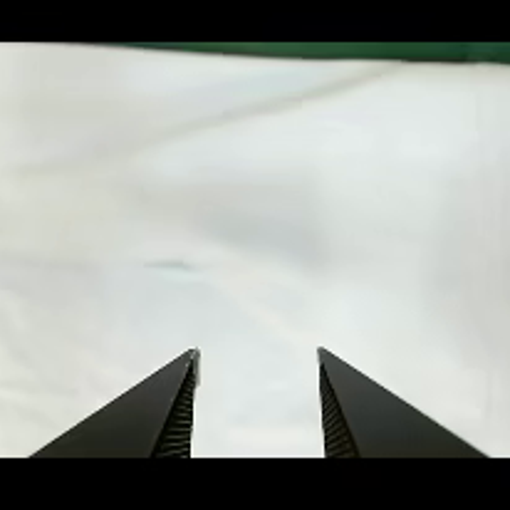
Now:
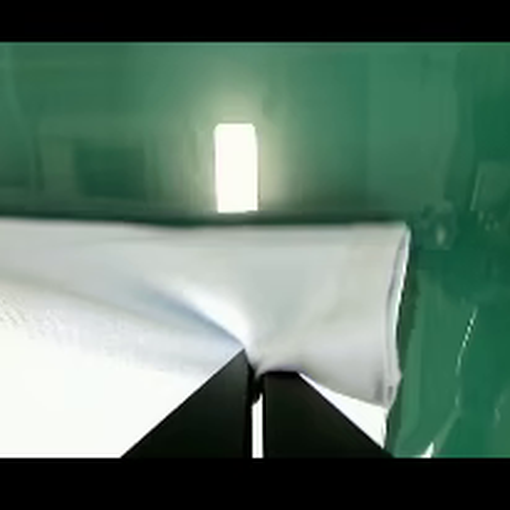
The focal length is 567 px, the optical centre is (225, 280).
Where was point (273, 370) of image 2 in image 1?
on the gripper
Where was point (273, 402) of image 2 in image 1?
on the gripper
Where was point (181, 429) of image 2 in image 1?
on the gripper
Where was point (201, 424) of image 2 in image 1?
on the gripper
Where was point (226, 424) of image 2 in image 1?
on the gripper
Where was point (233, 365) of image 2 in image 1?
on the gripper
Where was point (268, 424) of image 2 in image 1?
on the gripper
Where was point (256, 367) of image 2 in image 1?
on the gripper
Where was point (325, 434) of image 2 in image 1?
on the gripper
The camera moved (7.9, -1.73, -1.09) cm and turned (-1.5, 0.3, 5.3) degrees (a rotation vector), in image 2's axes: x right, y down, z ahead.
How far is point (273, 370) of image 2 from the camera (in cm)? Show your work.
Same point in image 1: it moves with the camera, so can't triangulate
Depth ≈ 14.7 cm
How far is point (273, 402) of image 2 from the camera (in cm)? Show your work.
Same point in image 1: it moves with the camera, so can't triangulate
Depth ≈ 12.9 cm
